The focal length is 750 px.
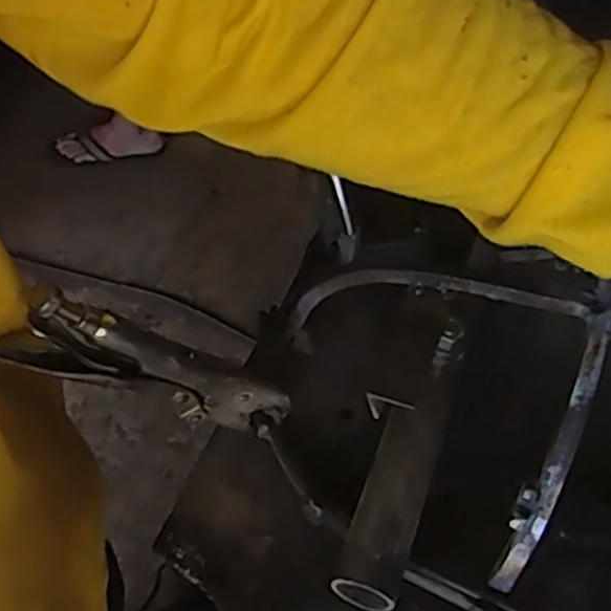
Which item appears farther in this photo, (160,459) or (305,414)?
(160,459)

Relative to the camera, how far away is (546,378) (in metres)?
0.49

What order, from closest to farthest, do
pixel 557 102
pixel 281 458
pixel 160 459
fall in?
pixel 557 102 → pixel 281 458 → pixel 160 459

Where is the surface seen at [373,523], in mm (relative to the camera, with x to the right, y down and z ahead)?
(34, 109, 374)

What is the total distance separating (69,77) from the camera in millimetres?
314

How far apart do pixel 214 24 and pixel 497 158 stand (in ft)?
0.38

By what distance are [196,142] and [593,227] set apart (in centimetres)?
157.1

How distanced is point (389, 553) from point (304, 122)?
0.21 metres

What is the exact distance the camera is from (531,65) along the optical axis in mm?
272

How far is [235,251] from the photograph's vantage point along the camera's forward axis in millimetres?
1765

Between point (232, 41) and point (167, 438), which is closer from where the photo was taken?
point (232, 41)

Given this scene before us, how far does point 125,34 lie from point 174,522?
0.26 metres

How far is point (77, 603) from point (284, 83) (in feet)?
0.81

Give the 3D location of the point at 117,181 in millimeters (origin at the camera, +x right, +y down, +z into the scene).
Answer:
(-445, -293, 1810)

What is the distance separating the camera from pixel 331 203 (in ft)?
1.55

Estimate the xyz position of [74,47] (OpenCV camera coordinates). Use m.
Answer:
(-0.089, -0.100, 0.296)

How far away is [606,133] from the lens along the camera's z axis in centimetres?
26.5

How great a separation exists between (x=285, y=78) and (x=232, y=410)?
0.19 m

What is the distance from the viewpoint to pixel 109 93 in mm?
306

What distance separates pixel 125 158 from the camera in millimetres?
1804

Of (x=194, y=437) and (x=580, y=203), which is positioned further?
(x=194, y=437)

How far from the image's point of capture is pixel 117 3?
0.853 feet

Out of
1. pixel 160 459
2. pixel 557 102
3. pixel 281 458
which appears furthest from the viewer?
pixel 160 459
